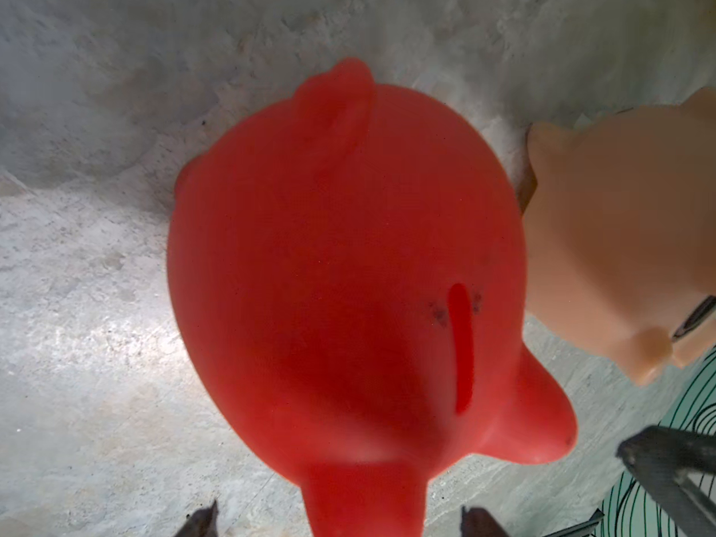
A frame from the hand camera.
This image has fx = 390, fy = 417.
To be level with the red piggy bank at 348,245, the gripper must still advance 0.6 inches.
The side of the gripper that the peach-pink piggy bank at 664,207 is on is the right.
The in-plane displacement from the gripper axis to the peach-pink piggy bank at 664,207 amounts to 5.1 inches right and 2.0 inches up.
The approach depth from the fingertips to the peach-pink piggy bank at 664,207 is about 3.5 inches.
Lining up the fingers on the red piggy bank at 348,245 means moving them 0.1 inches right and 2.4 inches up.
